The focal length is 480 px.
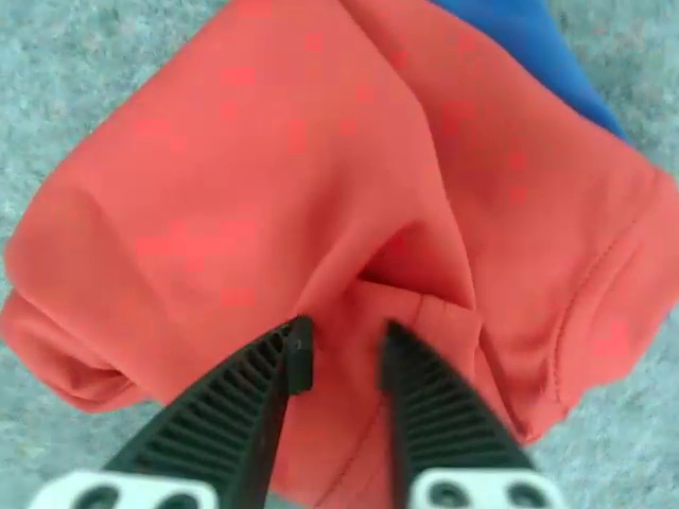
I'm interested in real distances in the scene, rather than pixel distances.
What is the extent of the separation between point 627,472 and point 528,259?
0.517 feet

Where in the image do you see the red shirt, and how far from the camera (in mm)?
(266, 159), 130 mm

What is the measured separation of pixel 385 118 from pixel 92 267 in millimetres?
88

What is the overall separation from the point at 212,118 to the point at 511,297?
0.098 metres

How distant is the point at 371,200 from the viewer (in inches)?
5.04

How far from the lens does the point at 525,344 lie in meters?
0.142

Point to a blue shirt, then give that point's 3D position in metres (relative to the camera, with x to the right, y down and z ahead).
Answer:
(520, 36), at (0.051, -0.066, 0.144)

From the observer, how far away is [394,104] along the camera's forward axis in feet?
0.422

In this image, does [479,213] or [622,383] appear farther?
[622,383]

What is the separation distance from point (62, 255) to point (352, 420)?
0.089 m

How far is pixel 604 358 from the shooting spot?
0.150 meters

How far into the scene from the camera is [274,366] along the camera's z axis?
113 mm

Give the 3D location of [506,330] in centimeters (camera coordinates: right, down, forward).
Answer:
(4.6, 2.2, 14.2)

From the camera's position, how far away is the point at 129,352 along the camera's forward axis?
0.131 m

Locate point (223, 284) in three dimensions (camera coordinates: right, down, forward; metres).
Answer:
(-0.036, 0.008, 0.134)

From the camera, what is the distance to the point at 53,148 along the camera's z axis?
0.565 feet

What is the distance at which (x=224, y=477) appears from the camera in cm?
7.9

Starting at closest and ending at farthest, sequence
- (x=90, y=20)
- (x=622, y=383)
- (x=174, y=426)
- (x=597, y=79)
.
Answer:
(x=174, y=426), (x=90, y=20), (x=597, y=79), (x=622, y=383)

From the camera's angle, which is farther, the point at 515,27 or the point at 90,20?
the point at 90,20
